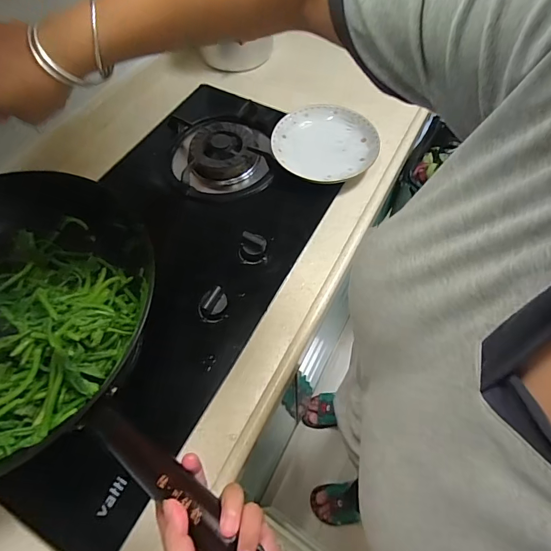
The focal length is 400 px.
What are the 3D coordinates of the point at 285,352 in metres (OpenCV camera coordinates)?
(0.016, 0.106, 0.593)

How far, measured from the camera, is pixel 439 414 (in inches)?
8.84

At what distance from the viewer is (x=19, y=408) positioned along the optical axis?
474mm

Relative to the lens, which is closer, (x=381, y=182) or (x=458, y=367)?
(x=458, y=367)

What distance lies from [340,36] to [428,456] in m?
0.282

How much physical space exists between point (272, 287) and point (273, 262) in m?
0.045

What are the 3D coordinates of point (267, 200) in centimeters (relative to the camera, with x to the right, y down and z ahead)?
(-1.4, -14.1, 71.5)

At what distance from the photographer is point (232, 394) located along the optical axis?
56.9 cm

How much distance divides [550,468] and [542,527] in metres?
0.023

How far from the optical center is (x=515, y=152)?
0.627 ft

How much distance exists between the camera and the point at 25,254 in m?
0.592

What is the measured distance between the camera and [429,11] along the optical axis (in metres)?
0.210

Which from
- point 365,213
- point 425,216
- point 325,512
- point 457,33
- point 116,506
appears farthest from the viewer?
point 325,512

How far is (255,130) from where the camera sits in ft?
2.674

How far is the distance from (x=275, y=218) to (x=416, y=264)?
0.465 m

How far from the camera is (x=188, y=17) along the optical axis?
0.974 ft

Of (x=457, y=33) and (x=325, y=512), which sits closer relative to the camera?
(x=457, y=33)

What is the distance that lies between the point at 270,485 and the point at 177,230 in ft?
3.098

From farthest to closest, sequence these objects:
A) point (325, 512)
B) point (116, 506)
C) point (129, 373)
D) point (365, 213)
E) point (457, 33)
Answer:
point (325, 512) > point (365, 213) > point (129, 373) > point (116, 506) > point (457, 33)

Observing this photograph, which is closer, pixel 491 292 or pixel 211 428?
pixel 491 292

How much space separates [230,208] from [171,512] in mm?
475

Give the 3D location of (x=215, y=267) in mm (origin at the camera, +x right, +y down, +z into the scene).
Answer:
(-93, -17, 642)

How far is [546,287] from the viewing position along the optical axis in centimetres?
17.9
